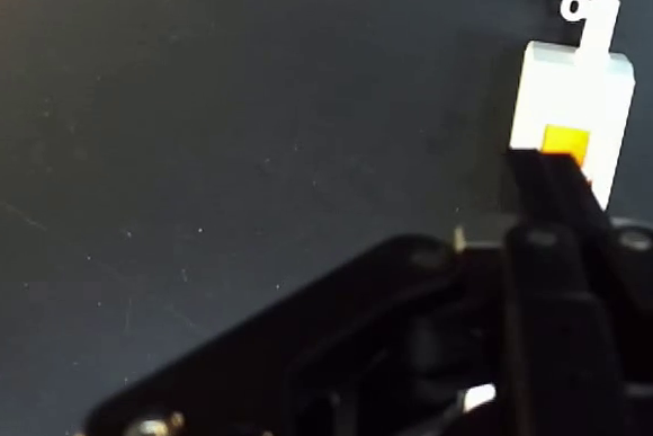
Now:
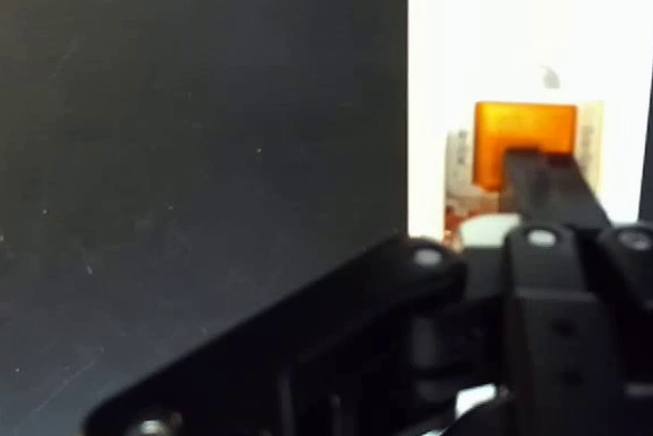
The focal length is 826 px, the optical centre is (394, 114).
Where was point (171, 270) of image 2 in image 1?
[360, 187]
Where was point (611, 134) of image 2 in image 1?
[604, 145]
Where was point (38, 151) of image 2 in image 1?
[300, 117]
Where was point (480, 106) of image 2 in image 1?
[546, 127]
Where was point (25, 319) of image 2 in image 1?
[271, 205]
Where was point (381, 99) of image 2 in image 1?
[490, 111]
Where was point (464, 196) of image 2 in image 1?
hidden
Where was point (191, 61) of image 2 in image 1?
[394, 81]
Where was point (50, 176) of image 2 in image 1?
[303, 130]
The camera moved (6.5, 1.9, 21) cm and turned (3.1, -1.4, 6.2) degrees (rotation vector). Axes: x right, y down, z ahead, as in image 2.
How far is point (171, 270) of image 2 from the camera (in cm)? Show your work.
Match in image 1: (360, 187)
Lens distortion: small
Without the rotation = (360, 187) rotated by (-3.1, 1.4, -6.2) degrees = (391, 234)
Parallax in x = 391 - 171 = 220 px
Pixels from centre = 391 - 394 = -3 px
Depth = (focal length * move right - pixels from centre * move ahead) / parallax = (826 * 6.5 - (-3) * 21) / 220 = (5369 - (-63)) / 220 = 5432 / 220 = 24.7 cm
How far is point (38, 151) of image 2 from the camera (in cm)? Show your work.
Match in image 1: (300, 117)
Lens distortion: small
Without the rotation = (300, 117) rotated by (-3.1, 1.4, -6.2) degrees = (323, 171)
Parallax in x = 323 - 38 = 285 px
Pixels from centre = 323 - 394 = -71 px
Depth = (focal length * move right - pixels from centre * move ahead) / parallax = (826 * 6.5 - (-71) * 21) / 285 = (5369 - (-1491)) / 285 = 6860 / 285 = 24.1 cm
